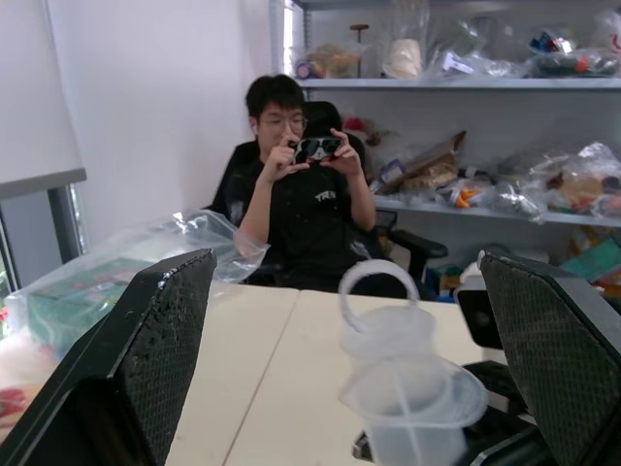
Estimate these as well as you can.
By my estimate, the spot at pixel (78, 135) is 0.87 m from the camera.
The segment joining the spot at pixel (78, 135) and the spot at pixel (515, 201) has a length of 1.37 m.
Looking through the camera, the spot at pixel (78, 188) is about 0.89 m away.
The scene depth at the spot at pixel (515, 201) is 1.37 m.
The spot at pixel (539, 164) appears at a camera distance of 1.42 m.
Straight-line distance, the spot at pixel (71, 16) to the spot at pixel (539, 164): 1.51 m.
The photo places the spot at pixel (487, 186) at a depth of 1.45 m.
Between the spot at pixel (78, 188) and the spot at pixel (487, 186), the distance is 1.34 m.
